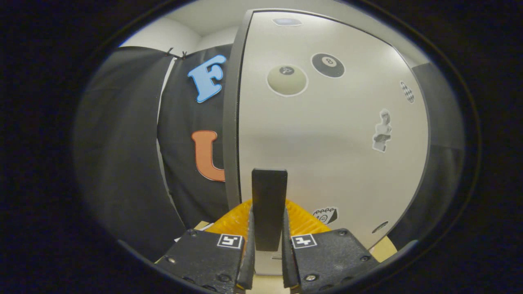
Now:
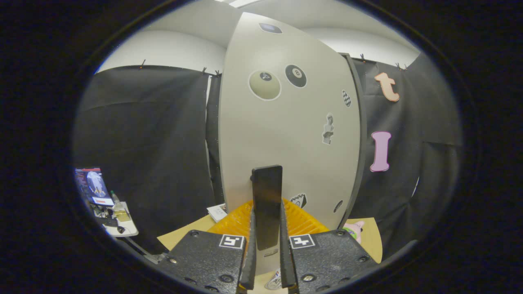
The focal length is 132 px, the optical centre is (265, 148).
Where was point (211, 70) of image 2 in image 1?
[178, 51]
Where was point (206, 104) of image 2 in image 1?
[161, 92]
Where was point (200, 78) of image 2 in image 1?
[161, 60]
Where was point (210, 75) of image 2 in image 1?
[174, 57]
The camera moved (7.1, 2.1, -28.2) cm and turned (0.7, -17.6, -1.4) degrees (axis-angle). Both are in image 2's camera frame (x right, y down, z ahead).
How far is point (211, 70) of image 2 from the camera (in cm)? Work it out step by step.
Same point in image 1: (178, 51)
Lens distortion: too large to triangulate
Depth by eye ≈ 101.3 cm
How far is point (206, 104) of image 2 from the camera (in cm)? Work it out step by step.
Same point in image 1: (161, 92)
Lens distortion: too large to triangulate
Depth by eye ≈ 102.2 cm
